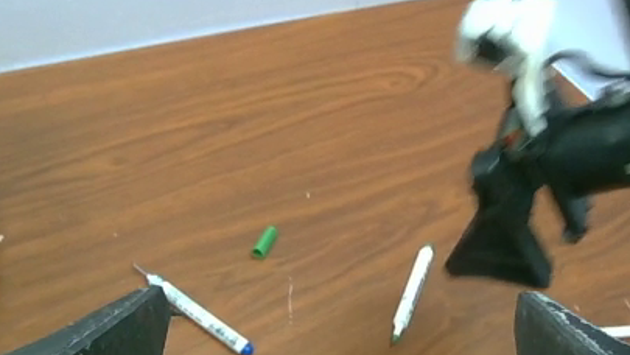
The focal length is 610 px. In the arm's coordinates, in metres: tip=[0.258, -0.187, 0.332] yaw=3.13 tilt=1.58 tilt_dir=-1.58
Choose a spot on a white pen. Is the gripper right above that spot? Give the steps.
White pen: at (209, 321)
Spot straight below the gripper: below the picture
Gap right in the picture ≈ -0.055 m
Gap up in the picture ≈ 0.174 m
Picture right, in the arm's axes = (cos(yaw), sin(yaw)) = (cos(3.13), sin(3.13)) = (-1.000, 0.012)
Picture up, in the arm's axes = (-sin(yaw), cos(yaw)) = (-0.012, -1.000)
Move = gap right × picture right + gap up × picture up = -0.055 × (-1.000, 0.012) + 0.174 × (-0.012, -1.000) = (0.053, -0.175) m
Goal = tip + move = (0.258, -0.187) + (0.053, -0.175) = (0.311, -0.362) m
Distance to move = √(0.053² + (-0.175)²) = 0.183 m
Lined up (within 0.02 m)? 0.183 ≥ 0.02, so no
